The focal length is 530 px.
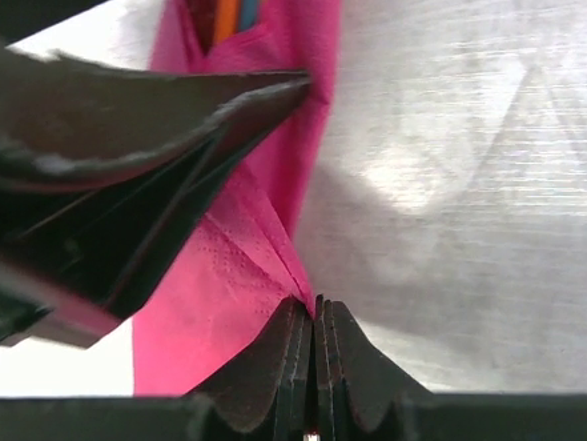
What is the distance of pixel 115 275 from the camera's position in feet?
0.35

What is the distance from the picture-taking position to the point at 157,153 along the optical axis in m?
0.08

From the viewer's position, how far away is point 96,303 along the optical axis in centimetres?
10.3

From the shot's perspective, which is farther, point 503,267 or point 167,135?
point 503,267

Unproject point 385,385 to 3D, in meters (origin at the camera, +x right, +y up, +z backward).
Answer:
(0.015, -0.026, -0.081)

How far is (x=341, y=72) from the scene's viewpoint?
142 millimetres

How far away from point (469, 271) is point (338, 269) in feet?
0.13

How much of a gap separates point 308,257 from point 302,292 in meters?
0.03

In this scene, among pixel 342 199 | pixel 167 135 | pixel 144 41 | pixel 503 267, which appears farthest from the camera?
pixel 144 41

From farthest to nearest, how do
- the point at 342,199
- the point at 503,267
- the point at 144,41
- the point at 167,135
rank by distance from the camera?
the point at 144,41 → the point at 342,199 → the point at 503,267 → the point at 167,135

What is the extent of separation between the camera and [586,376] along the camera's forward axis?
128mm

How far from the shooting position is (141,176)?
10.5cm

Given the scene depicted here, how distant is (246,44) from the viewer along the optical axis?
0.14 meters

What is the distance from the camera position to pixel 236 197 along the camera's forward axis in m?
0.14

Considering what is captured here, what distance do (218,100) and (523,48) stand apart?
69 millimetres

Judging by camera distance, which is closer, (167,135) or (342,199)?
(167,135)

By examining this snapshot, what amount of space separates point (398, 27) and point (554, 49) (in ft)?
0.12

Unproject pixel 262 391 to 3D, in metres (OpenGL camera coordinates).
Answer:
(-0.005, -0.026, -0.080)

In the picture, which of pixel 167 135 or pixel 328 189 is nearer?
pixel 167 135

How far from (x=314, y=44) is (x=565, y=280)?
3.39 inches

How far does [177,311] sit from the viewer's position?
169 millimetres

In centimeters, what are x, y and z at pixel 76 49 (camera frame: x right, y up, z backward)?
(-7.9, 6.2, -19.6)

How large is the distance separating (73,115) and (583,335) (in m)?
0.12
